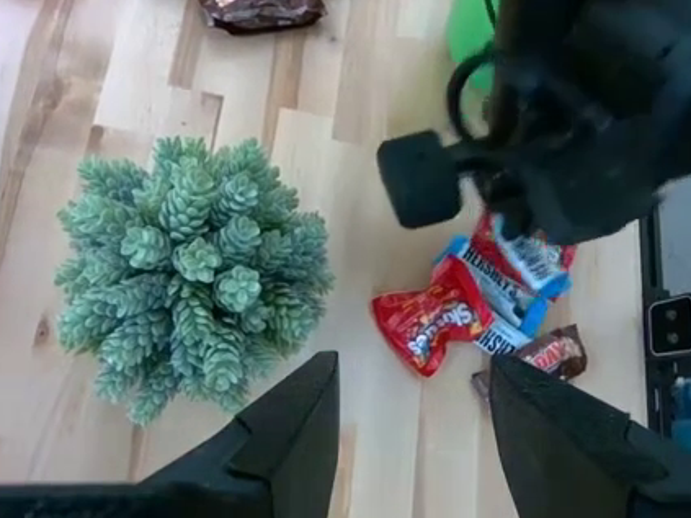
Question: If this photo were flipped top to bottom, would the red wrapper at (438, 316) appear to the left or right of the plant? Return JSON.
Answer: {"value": "right"}

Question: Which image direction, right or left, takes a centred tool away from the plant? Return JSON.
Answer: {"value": "right"}

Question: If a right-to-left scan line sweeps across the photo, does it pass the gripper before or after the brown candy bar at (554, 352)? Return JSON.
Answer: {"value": "after"}

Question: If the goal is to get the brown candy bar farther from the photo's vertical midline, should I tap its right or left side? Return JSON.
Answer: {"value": "left"}

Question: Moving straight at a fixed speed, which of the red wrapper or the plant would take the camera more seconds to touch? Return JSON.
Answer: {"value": "the red wrapper"}

